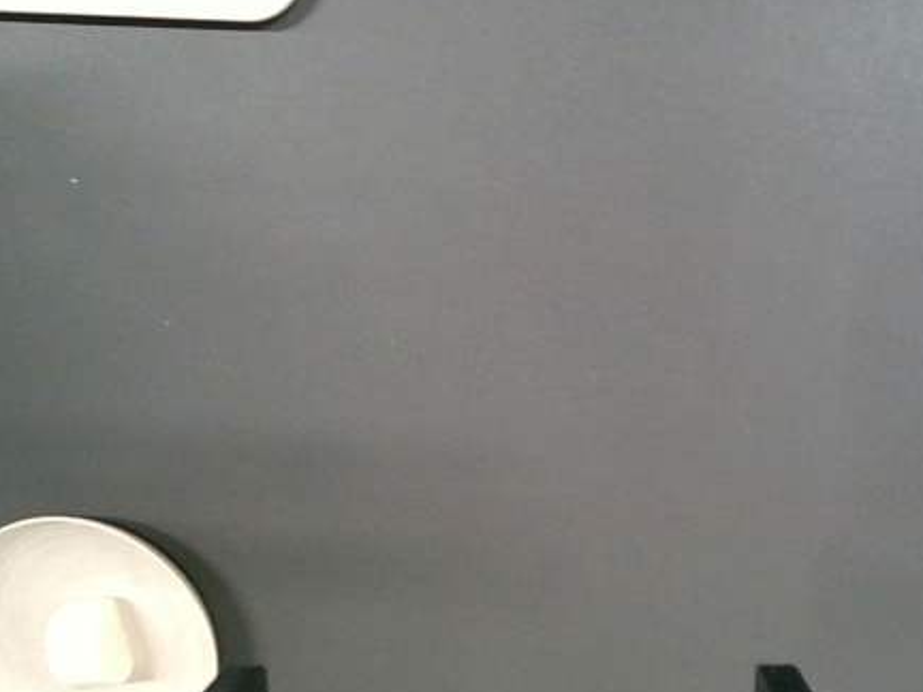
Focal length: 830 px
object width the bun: 6.3 cm.
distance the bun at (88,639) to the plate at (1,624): 6.5 cm.
